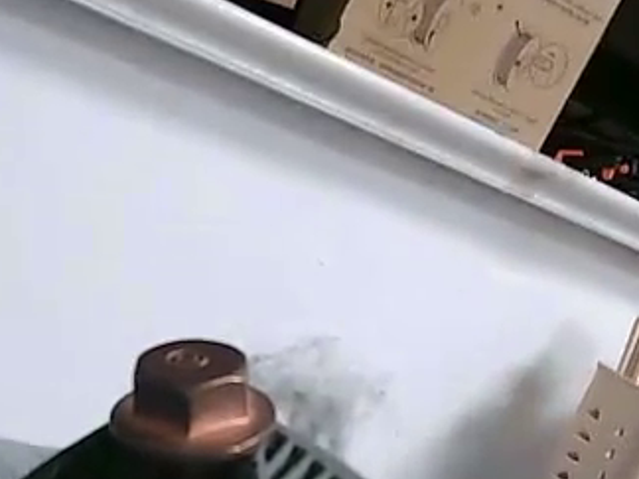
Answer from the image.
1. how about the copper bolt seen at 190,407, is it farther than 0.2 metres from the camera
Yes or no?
No
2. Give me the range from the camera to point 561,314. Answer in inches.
The depth is 25.5 inches.
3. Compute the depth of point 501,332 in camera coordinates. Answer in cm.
I'd say 62.8 centimetres.
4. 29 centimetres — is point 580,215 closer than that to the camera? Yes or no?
No
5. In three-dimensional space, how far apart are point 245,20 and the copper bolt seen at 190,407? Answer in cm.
My estimate is 36.5 centimetres.
